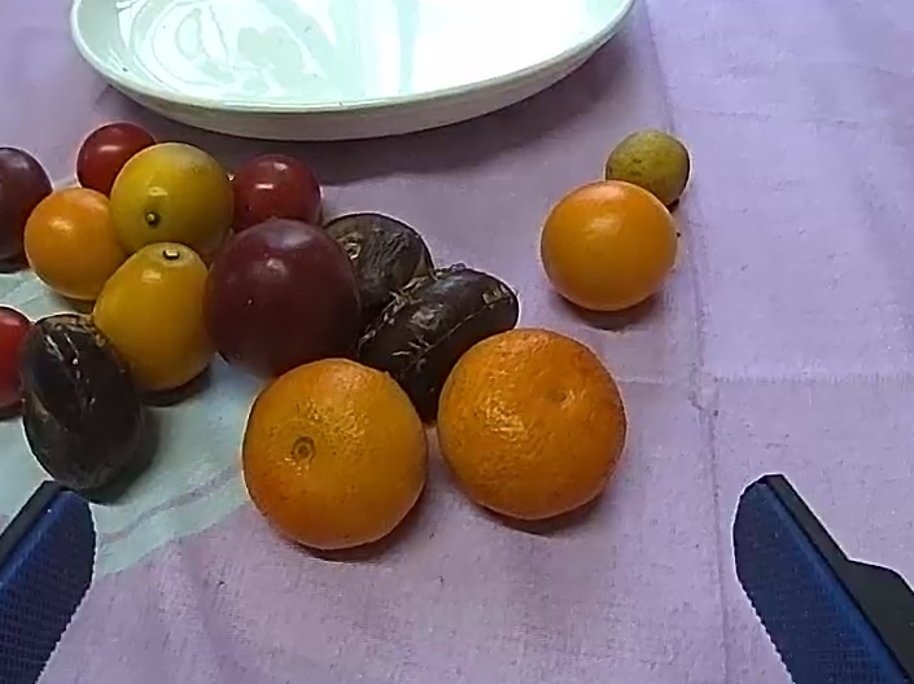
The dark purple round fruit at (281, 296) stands 44 mm high.
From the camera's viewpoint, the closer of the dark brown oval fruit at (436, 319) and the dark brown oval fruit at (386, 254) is the dark brown oval fruit at (436, 319).
